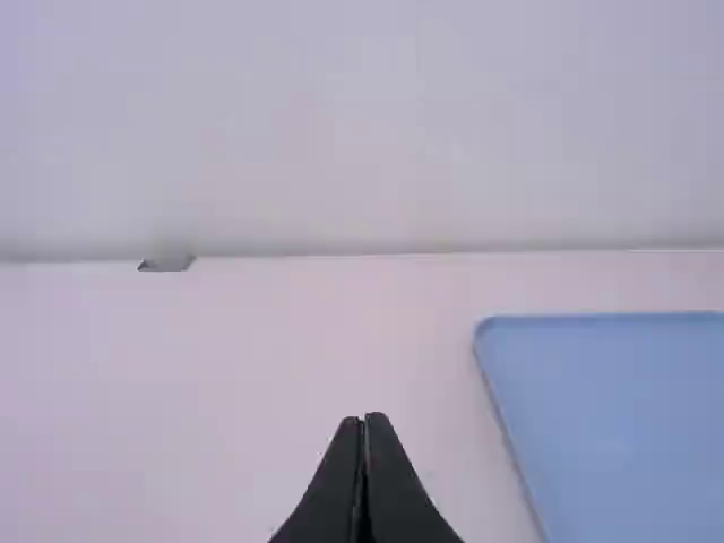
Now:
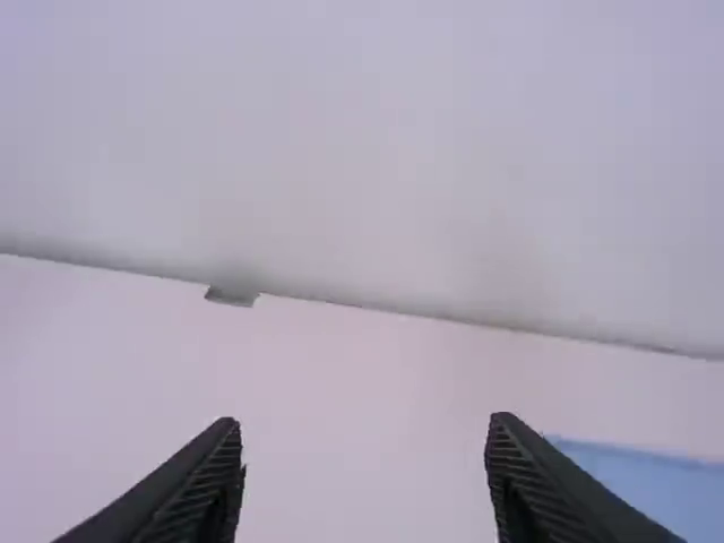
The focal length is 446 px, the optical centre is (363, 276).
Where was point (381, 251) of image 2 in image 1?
[313, 191]
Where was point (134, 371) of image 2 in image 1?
[62, 333]
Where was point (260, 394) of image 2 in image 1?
[202, 332]
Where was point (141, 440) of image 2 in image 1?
[71, 386]
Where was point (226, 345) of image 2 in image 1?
[163, 300]
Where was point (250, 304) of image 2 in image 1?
[184, 269]
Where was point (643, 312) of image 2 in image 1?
[572, 212]
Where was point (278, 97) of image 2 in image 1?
[185, 41]
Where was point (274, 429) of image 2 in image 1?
[218, 357]
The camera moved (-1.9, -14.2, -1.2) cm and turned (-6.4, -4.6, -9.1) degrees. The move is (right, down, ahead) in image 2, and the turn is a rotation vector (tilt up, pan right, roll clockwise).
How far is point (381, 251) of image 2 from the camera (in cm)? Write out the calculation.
In image 1: (313, 191)
Lens distortion: small
With the camera's turn undone = (313, 191) rotated by (6.4, 4.6, 9.1) degrees = (366, 134)
Parallax in y = 134 - 251 = -117 px
Pixels from centre = 134 - 276 = -142 px
Depth = (focal length · move down - pixels from centre · move ahead) / parallax = (446 · (-14.2) - (-142) · (-1.2)) / (-117) = (-6333.2 - 170.4) / (-117) = -6503.6 / (-117) = 55.6 cm
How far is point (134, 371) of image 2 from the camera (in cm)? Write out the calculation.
In image 1: (62, 333)
Lens distortion: small
With the camera's turn undone = (62, 333) rotated by (6.4, 4.6, 9.1) degrees = (111, 239)
Parallax in y = 239 - 371 = -132 px
Pixels from centre = 239 - 276 = -37 px
Depth = (focal length · move down - pixels from centre · move ahead) / parallax = (446 · (-14.2) - (-37) · (-1.2)) / (-132) = (-6333.2 - 44.4) / (-132) = -6377.6 / (-132) = 48.3 cm
